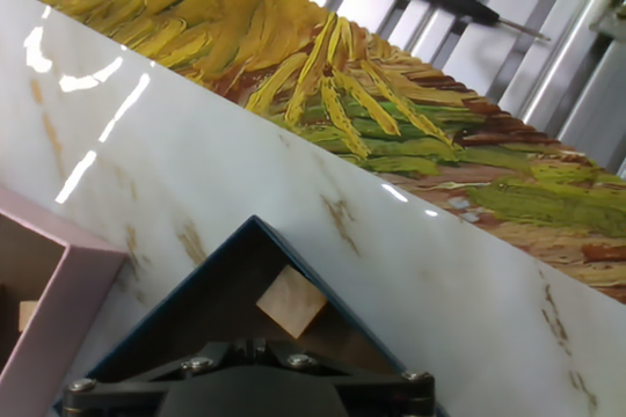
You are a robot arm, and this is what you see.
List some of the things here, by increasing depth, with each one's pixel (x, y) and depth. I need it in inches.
wooden block: [291, 300], 11.7 in
wooden block: [27, 308], 13.1 in
dark blue box: [216, 302], 13.1 in
sunflower painting: [313, 72], 13.6 in

